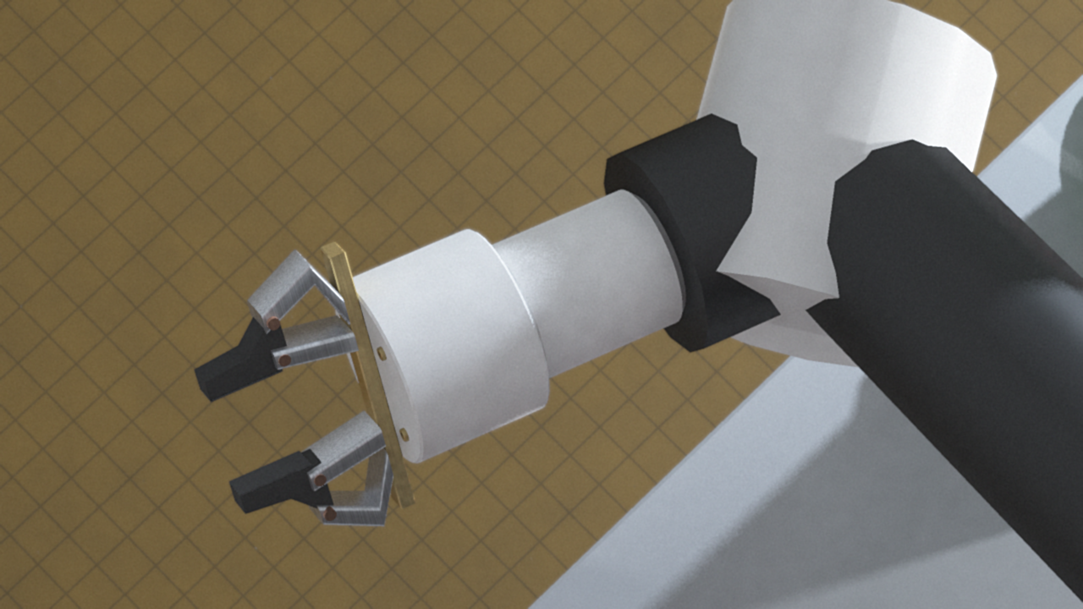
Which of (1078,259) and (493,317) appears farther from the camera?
(1078,259)

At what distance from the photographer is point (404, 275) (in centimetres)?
132.3

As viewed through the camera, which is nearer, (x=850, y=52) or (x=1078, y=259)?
(x=850, y=52)

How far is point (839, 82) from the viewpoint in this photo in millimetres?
1342

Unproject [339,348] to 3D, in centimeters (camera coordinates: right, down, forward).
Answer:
(-6.9, 1.5, 131.7)

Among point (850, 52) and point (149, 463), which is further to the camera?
point (149, 463)

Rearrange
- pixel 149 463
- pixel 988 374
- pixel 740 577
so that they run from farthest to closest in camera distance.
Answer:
pixel 149 463 > pixel 740 577 > pixel 988 374

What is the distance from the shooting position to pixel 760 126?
4.417ft

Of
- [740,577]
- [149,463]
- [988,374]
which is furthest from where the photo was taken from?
[149,463]

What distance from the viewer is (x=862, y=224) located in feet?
4.334

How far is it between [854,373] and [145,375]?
942mm

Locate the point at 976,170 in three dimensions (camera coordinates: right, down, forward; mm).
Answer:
(293, -90, 2585)

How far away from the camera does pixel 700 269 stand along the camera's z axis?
4.370 ft

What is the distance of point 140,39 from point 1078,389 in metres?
1.443

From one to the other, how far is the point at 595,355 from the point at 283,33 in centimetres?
129.1

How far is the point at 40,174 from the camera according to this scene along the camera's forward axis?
2585 mm

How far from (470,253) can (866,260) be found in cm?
13.6

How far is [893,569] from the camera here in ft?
5.501

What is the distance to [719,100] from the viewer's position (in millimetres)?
1367

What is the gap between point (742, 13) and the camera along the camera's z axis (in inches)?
54.13

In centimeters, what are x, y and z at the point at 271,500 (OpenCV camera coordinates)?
(-9.4, 6.8, 133.3)

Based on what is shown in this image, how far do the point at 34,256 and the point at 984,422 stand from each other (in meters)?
1.391

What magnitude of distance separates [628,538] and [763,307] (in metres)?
0.344
